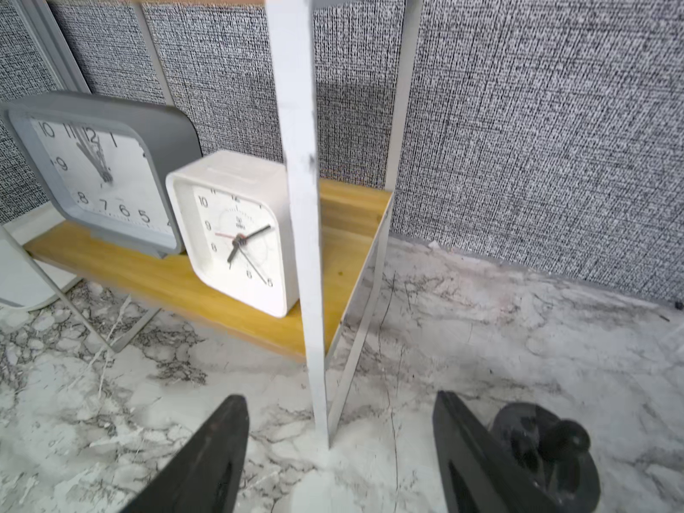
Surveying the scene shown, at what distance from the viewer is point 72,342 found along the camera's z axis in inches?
14.70

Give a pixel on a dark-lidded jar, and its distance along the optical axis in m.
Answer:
(549, 449), 0.180 m

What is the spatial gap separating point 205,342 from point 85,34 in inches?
26.21

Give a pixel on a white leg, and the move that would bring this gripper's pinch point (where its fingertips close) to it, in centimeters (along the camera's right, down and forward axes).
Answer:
(295,134), offset (-1.3, -8.1, -1.6)

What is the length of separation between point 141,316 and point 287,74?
43.7 centimetres

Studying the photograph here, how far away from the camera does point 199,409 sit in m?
0.317

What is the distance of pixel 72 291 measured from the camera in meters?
0.434

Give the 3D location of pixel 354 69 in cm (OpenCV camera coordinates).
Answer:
(1.9, -26.2, 42.3)

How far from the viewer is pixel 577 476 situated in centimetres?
18.2

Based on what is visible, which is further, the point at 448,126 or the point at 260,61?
the point at 260,61

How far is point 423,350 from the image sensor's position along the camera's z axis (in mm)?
364

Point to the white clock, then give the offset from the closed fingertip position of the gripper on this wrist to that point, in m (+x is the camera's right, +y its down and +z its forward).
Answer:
(233,235), offset (-0.073, -0.061, 0.096)

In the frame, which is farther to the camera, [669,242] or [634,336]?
[669,242]

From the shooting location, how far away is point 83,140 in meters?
0.205

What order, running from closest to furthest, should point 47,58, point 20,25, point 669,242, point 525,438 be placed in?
point 525,438 < point 669,242 < point 20,25 < point 47,58

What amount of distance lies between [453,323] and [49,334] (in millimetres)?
539

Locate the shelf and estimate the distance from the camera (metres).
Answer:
(148, 275), 0.229 metres

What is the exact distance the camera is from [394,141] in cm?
28.0

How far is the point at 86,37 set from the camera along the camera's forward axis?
1.893 ft

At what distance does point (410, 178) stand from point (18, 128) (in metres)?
0.456

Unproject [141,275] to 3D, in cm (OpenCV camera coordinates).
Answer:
(-16.1, 1.4, 22.9)

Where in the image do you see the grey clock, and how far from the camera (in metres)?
[91,164], 0.217 metres
